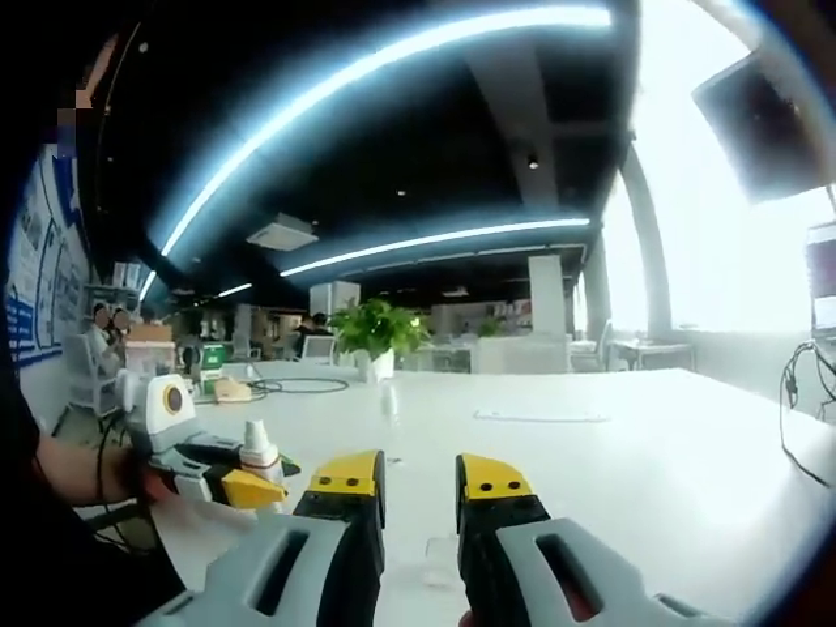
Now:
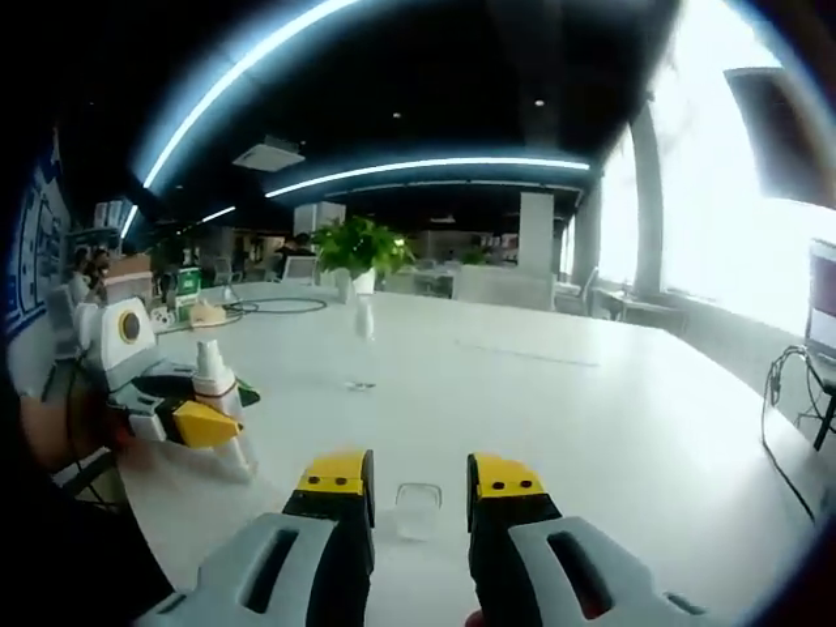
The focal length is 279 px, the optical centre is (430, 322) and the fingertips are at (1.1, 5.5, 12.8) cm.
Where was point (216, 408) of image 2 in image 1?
[261, 476]
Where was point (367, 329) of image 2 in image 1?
[392, 409]
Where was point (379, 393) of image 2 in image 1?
[407, 466]
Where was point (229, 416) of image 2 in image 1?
[274, 483]
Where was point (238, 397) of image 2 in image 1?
[281, 469]
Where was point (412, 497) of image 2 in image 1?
[437, 549]
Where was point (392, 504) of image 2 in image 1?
[421, 557]
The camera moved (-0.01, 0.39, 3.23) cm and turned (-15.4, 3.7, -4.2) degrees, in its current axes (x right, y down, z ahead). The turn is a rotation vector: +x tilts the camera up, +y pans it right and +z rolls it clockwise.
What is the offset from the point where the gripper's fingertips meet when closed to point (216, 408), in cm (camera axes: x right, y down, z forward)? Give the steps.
Same point in image 1: (261, 476)
Lens distortion: too large to triangulate
Estimated depth ~ 13.5 cm
Right of the camera ~ -14.0 cm
Down from the camera ~ 5.6 cm
From the fingertips = (right, down, depth) - fingertips = (-14.0, 5.6, 13.5) - (1.1, 5.5, 12.8) = (-15.1, 0.1, 0.7) cm
Is that point where the fingertips would close? no
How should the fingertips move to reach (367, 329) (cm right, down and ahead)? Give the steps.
Same point in image 1: (392, 409)
Lens distortion: small
With the camera's turn undone = (392, 409) rotated by (15.4, -3.7, 4.2) degrees = (372, 328)
Disparity in x = 372 - 367 = 5 px, too small to triangulate
Estimated depth ~ 33.4 cm
Right of the camera = (x - centre x) * depth / focal length = (367 - 430) * 33.4 / 279 = -7.5 cm
Down from the camera = (y - centre y) * depth / focal length = (329 - 322) * 33.4 / 279 = 0.8 cm
From the fingertips = (right, down, depth) - fingertips = (-7.5, 0.8, 33.4) - (1.1, 5.5, 12.8) = (-8.6, -4.7, 20.6) cm
Is that point where the fingertips would close? no
